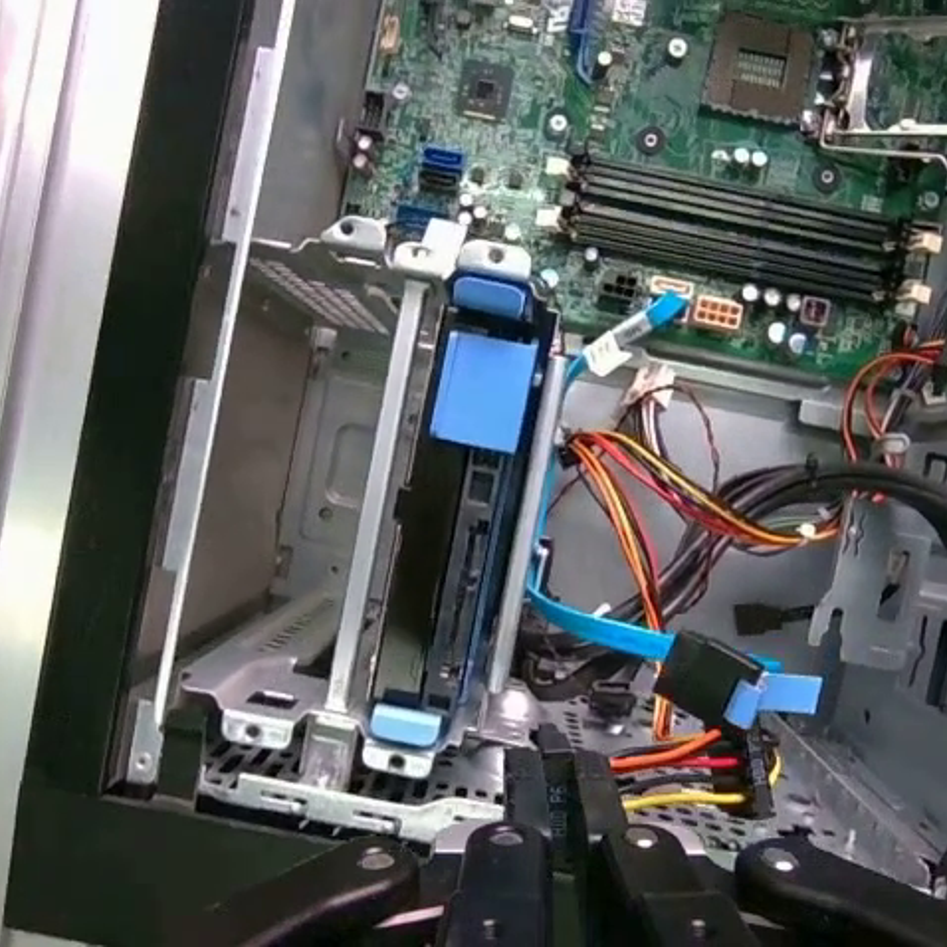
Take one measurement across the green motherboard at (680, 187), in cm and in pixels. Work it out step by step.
Real size ~ 24.7 cm
Endpoints: (347, 187), (946, 187)
Size in pixels = 946 - 347 = 599 px
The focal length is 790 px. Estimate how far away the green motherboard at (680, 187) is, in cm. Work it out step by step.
Distance = focal length * real size / size in pixels = 790 * 24.7 / 599 = 32.6 cm
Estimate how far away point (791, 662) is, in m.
0.345
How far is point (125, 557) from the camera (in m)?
0.173
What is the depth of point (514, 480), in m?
0.197
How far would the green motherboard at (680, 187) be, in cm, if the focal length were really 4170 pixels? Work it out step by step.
Distance = focal length * real size / size in pixels = 4170 * 24.7 / 599 = 172.0 cm
